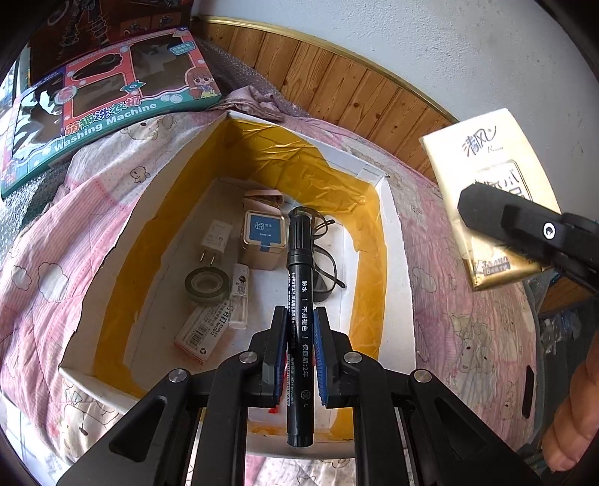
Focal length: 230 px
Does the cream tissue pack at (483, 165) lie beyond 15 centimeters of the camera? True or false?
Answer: false
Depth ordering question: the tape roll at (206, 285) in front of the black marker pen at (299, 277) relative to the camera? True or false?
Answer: false
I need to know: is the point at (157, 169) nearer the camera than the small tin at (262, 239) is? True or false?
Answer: false
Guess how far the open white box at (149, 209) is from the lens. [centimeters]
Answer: 15.6 centimeters.
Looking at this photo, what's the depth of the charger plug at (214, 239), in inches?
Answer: It's about 9.9 inches away.
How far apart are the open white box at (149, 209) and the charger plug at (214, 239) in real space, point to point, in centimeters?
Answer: Roughly 10.1 centimeters.
